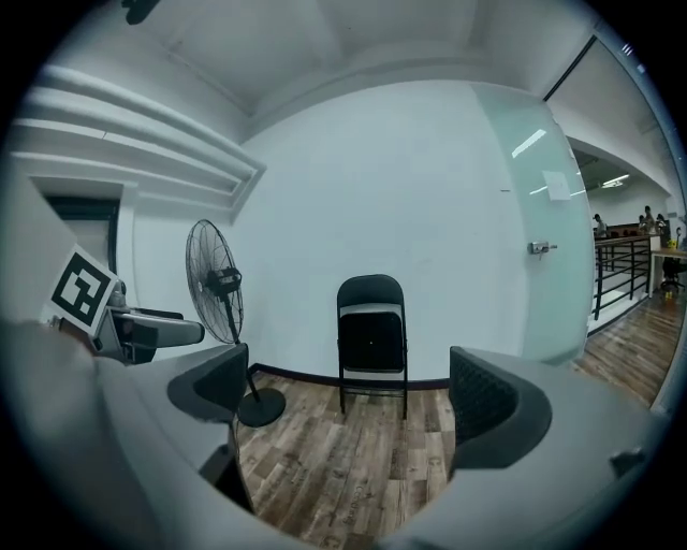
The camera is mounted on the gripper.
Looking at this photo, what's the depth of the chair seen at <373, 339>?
Roughly 99.2 cm.
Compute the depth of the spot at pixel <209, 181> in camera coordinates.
Around 113.5 cm.
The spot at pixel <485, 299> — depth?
Roughly 86.8 cm from the viewpoint.
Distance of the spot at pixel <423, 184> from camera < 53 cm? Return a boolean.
false
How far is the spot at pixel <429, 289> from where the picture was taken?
About 97.8 cm from the camera.
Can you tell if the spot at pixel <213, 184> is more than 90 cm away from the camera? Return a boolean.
true
